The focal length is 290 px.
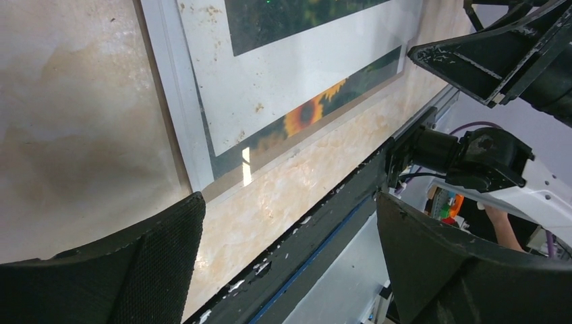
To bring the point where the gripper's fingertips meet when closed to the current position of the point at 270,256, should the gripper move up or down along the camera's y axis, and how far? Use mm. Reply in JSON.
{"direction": "down", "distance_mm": 66}

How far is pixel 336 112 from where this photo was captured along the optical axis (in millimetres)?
265

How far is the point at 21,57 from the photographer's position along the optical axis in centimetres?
9.2

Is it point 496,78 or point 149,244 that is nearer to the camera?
point 149,244

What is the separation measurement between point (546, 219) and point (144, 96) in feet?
1.686

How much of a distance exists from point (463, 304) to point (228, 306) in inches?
8.01

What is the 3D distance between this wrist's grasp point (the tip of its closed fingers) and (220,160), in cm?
5.3

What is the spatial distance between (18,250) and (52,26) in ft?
0.274

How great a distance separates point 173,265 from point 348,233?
318 mm

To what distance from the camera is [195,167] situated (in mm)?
161

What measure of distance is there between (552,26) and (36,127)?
33.0 cm

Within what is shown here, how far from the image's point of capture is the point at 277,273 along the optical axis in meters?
0.283

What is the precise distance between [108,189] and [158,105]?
0.142 ft

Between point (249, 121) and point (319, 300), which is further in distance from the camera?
point (319, 300)

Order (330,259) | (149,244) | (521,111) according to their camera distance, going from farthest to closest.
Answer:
(521,111) → (330,259) → (149,244)

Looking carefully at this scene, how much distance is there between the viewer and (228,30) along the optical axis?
147 millimetres

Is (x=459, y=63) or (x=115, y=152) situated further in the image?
(x=459, y=63)

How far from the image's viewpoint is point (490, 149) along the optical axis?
398 mm

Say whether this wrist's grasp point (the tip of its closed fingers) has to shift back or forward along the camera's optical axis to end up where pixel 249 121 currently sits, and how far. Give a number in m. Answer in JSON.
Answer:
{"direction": "forward", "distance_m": 0.033}

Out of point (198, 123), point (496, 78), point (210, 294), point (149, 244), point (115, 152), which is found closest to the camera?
point (149, 244)

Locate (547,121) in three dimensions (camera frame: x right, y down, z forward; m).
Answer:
(0.548, -0.086, 0.615)

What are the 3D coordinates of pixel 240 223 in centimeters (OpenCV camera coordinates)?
(-3.7, 4.5, 21.3)

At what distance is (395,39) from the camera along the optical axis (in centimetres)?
30.8

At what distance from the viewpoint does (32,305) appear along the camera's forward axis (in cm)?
5.2

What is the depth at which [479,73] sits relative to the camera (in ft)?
0.860

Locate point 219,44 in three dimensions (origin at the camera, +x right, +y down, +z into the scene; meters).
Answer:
(-0.036, -0.059, 0.146)

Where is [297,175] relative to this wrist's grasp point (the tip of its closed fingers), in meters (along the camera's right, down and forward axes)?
(0.006, -0.008, 0.103)
